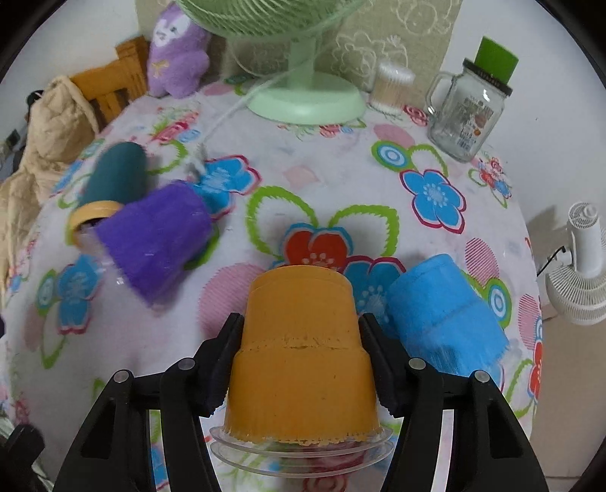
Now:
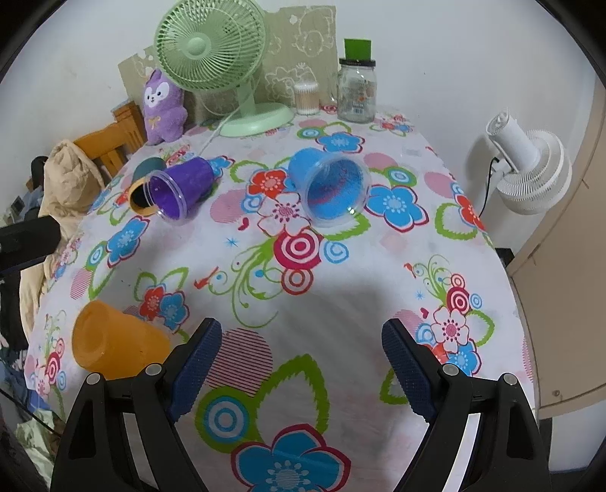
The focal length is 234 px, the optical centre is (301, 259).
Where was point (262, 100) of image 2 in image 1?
[322, 69]
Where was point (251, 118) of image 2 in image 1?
[303, 94]
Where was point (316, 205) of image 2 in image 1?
hidden
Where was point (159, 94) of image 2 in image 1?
[174, 29]
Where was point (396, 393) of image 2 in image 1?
out of view
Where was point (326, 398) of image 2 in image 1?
out of view
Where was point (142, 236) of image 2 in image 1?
[96, 300]
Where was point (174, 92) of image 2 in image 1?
[196, 31]
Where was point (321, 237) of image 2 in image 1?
hidden
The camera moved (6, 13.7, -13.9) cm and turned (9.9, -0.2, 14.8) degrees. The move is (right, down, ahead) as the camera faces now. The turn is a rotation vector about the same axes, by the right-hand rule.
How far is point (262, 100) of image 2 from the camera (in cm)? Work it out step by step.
In image 1: (322, 69)
Lens distortion: too large to triangulate
Depth ≈ 49.9 cm
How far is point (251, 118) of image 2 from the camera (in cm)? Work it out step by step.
In image 1: (303, 94)
Lens distortion: too large to triangulate
Depth ≈ 42.1 cm
